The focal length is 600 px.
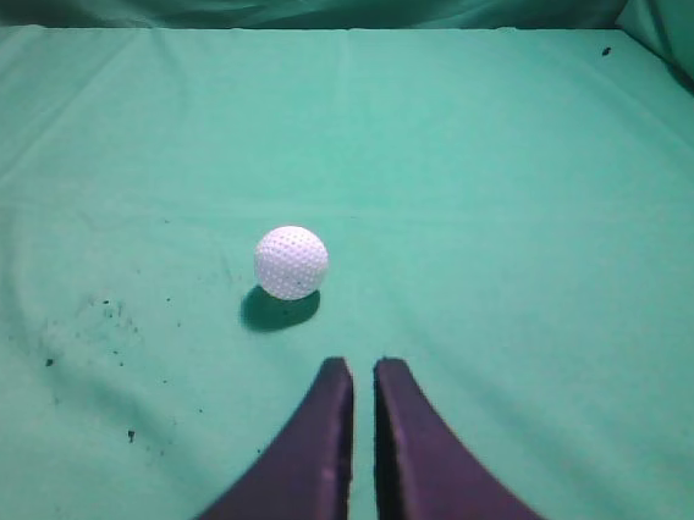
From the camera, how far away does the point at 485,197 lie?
0.403m

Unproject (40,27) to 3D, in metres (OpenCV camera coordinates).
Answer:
(-0.325, -0.248, 0.639)

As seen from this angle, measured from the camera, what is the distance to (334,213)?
0.397 meters

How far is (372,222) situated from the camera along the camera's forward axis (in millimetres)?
387

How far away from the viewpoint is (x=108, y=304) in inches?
13.41

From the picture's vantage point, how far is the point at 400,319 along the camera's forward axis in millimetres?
323

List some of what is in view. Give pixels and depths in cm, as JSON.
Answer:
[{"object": "white dimpled ball", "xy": [290, 263], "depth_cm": 31.3}]

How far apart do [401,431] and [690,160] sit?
42.4cm

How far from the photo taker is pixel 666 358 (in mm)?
294

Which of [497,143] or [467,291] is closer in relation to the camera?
[467,291]

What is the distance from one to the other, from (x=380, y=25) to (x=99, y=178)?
0.341m

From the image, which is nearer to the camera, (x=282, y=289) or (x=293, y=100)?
(x=282, y=289)

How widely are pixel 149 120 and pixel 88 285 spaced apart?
20.3 cm

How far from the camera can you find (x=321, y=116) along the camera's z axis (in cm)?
49.9

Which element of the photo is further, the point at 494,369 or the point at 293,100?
the point at 293,100

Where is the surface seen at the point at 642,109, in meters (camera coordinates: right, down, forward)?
(0.244, -0.125, 0.487)

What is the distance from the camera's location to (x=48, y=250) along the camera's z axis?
378 mm
